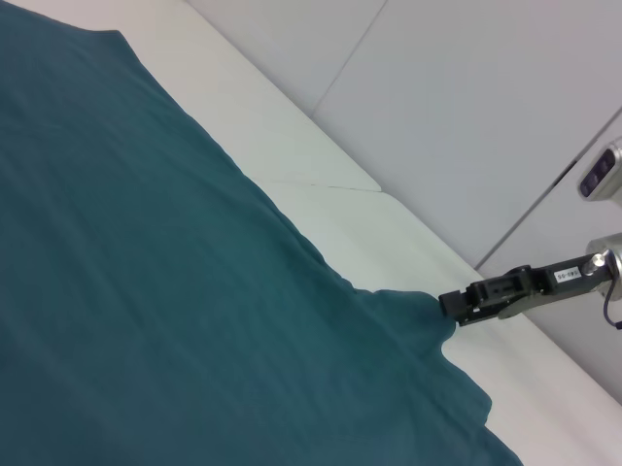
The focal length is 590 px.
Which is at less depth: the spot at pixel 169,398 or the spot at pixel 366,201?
spot at pixel 169,398
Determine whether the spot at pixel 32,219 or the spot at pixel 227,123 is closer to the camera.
spot at pixel 32,219
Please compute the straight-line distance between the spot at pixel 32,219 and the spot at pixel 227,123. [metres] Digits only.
0.383
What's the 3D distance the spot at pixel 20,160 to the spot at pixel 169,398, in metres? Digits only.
0.206
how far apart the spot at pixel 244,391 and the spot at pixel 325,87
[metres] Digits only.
0.715
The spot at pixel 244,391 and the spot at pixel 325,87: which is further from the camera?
spot at pixel 325,87
